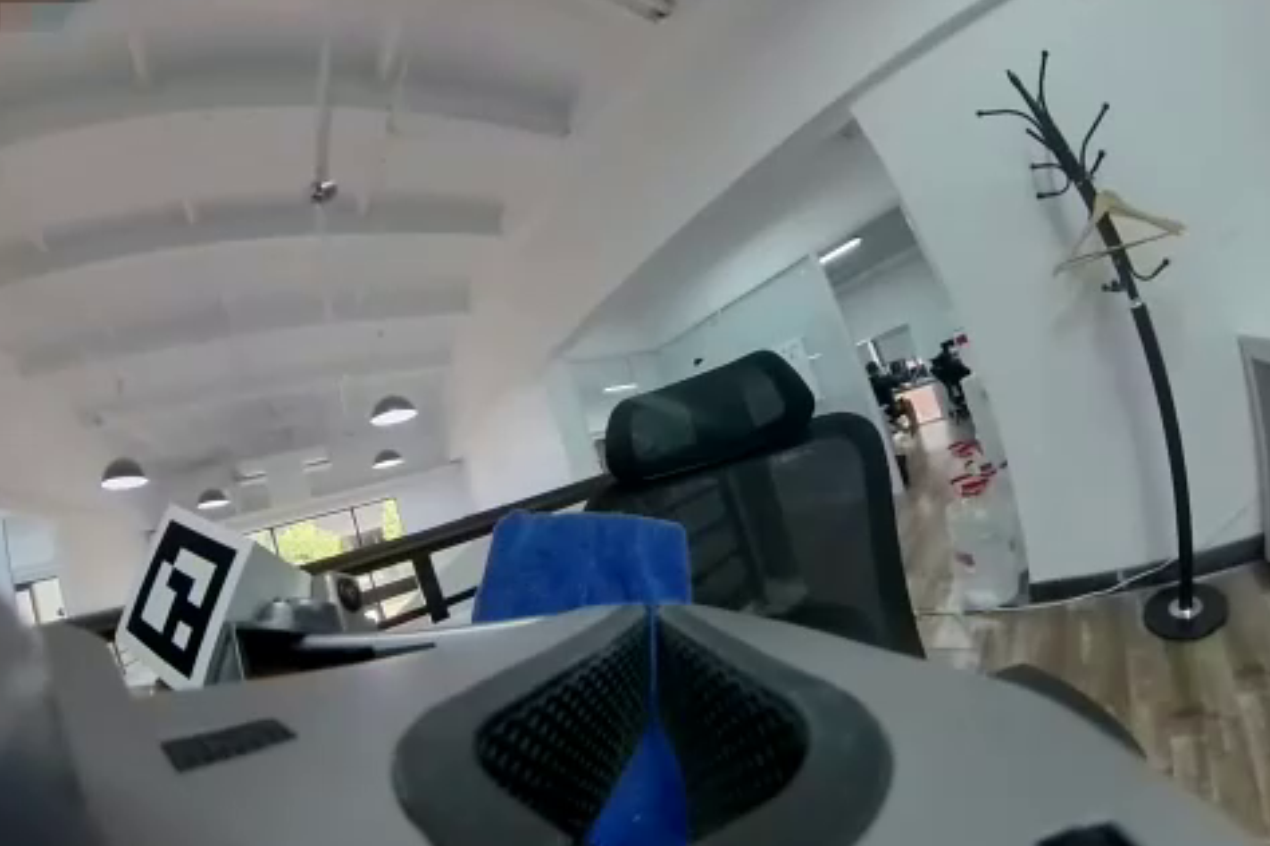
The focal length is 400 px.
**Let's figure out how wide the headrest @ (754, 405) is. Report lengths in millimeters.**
About 162 millimeters.

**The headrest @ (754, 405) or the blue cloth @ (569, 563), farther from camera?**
I'd go with the headrest.

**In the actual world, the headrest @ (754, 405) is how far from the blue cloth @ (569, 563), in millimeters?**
The distance is about 549 millimeters.

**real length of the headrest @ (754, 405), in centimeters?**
It comes to about 34.0 centimeters.

